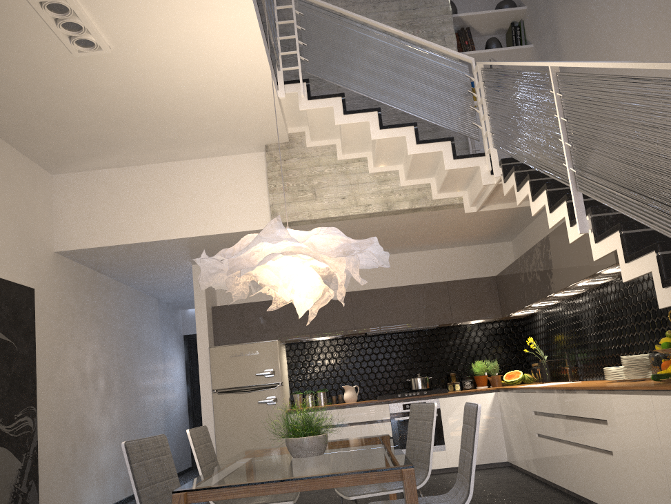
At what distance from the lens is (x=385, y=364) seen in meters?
7.70

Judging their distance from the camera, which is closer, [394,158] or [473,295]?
[394,158]

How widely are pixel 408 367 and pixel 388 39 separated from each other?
13.2 feet

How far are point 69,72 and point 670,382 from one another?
455cm

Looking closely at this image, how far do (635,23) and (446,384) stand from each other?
4.64 meters

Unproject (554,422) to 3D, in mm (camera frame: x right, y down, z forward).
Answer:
(1850, 1438, 5092)

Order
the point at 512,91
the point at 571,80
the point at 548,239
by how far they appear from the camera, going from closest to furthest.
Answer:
the point at 571,80
the point at 512,91
the point at 548,239

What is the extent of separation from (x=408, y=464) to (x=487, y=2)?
6156mm

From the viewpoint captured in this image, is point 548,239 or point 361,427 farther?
point 361,427

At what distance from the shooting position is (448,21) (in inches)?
254

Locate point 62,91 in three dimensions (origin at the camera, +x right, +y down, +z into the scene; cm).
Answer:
(-212, -124, 482)

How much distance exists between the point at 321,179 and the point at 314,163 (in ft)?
0.59

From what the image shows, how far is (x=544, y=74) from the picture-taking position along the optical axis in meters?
3.67

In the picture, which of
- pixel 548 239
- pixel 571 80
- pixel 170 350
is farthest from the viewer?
pixel 170 350

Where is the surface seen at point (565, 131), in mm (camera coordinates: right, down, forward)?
(1283, -669, 3437)

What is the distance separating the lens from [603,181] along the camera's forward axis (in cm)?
300

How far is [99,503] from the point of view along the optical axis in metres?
6.49

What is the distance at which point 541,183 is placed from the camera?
167 inches

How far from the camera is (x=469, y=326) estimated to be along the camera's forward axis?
25.5 feet

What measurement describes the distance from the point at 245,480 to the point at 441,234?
5076 mm

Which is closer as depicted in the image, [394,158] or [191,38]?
[191,38]

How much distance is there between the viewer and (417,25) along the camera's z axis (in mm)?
6443

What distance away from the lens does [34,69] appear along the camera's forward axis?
14.7 ft
